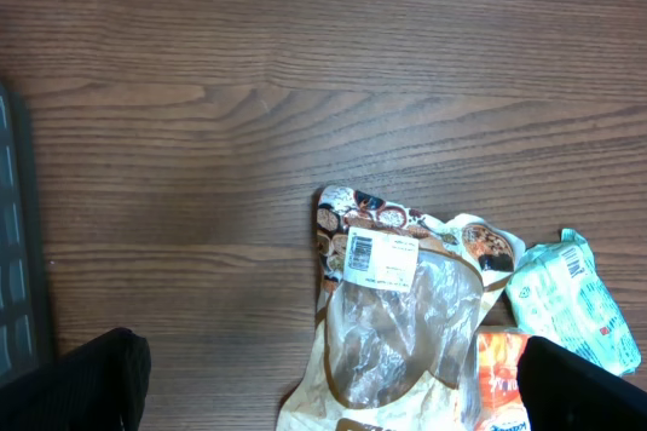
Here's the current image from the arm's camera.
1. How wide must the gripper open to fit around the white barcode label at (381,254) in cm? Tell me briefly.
Approximately 4.8 centimetres.
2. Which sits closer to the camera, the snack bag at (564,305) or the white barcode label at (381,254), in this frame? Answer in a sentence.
The closer one is the white barcode label.
